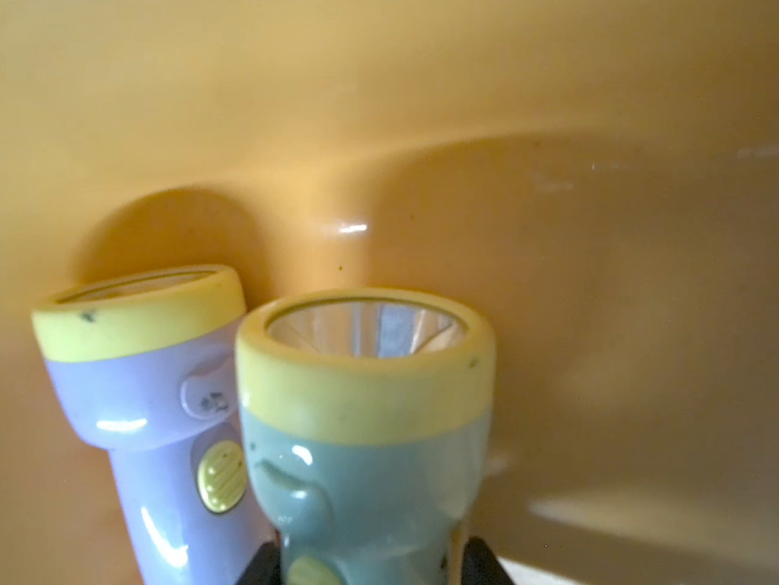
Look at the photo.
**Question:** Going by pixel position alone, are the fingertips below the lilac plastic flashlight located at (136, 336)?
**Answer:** Yes.

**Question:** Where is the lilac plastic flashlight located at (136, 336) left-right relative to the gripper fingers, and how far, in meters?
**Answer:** Laterally, the lilac plastic flashlight located at (136, 336) lies away from the gripper tips by 0.047 m to the left.

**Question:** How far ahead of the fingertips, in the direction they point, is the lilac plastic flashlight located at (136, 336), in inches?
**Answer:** The gripper's remaining advance to be level with the lilac plastic flashlight located at (136, 336) is 0.5 in.

